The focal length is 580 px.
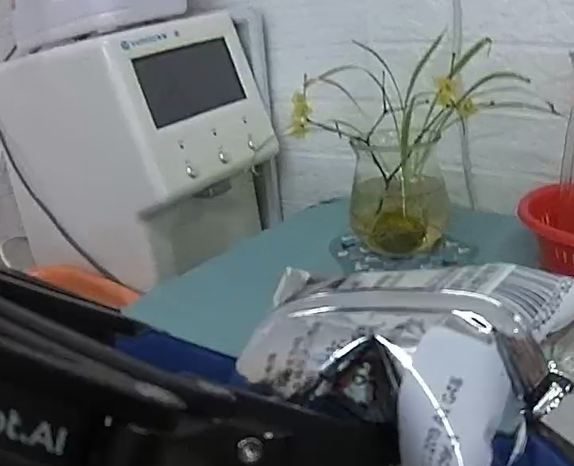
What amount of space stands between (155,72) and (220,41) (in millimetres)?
123

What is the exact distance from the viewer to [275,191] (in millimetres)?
896

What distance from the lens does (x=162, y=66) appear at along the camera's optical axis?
71.8 cm

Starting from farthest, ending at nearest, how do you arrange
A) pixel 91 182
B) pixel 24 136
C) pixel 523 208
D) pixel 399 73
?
pixel 24 136, pixel 91 182, pixel 399 73, pixel 523 208

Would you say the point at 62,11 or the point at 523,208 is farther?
the point at 62,11

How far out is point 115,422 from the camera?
7.8 centimetres

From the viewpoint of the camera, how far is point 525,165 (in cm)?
64.0

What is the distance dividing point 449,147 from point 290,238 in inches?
8.73

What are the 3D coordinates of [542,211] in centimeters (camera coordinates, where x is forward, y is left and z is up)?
(55.6, -25.6, 2.5)

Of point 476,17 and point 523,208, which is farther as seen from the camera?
point 476,17

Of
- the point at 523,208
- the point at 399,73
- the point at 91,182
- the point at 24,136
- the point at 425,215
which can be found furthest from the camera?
the point at 24,136

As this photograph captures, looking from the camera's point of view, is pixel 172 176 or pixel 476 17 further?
pixel 172 176

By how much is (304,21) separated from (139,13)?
220 mm

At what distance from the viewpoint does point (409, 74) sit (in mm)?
693

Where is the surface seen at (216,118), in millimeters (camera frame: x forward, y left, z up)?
(766, 95, 151)

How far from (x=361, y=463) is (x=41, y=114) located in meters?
0.82

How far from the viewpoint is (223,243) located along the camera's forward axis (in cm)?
87.3

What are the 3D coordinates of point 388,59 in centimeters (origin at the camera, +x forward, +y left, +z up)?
(70.4, -12.2, 21.7)

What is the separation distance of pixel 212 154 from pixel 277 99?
0.480ft

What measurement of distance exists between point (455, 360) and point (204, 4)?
0.85 metres

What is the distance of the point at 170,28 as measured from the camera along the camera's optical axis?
0.73m

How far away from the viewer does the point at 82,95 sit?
2.374 ft

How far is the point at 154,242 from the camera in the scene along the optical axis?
2.527ft
